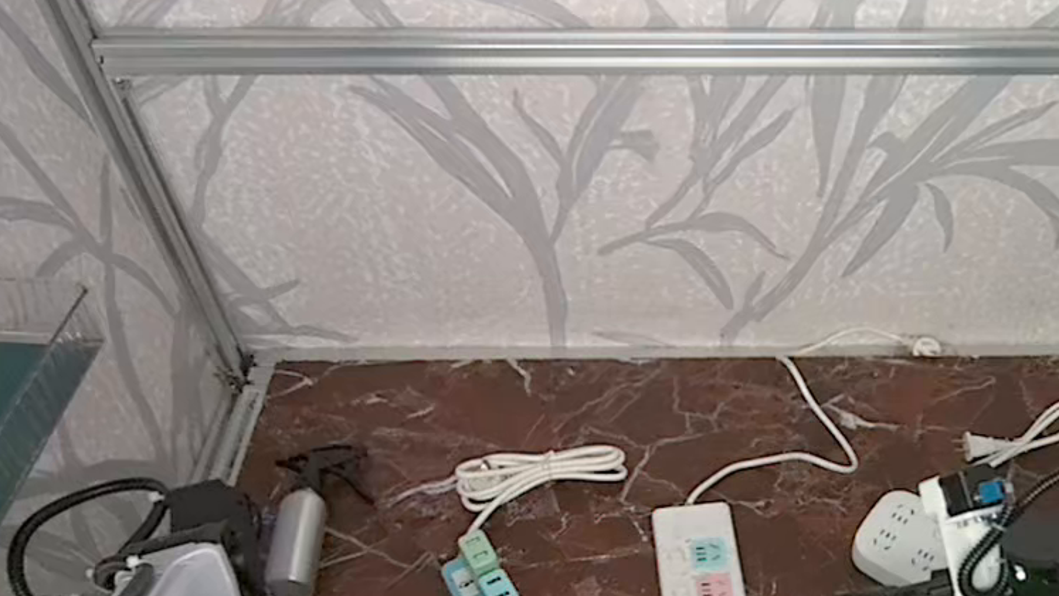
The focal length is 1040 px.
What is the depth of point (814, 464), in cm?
110.3
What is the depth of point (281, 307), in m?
1.238
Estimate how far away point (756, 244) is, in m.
1.177
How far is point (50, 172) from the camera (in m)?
0.947
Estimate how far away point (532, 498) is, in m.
1.111
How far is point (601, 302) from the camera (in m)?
1.242
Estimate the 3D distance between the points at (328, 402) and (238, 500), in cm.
40.4
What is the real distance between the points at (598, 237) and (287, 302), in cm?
38.5
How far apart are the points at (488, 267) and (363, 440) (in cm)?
24.1
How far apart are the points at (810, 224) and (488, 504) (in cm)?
46.6
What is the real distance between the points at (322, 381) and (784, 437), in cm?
54.9
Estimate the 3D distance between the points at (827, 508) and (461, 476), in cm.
38.9
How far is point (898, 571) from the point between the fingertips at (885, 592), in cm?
21.1
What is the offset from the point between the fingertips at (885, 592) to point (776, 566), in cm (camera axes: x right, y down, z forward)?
-6.5, 0.8, 24.7
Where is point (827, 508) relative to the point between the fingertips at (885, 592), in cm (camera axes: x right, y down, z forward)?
-0.7, -4.9, 29.1
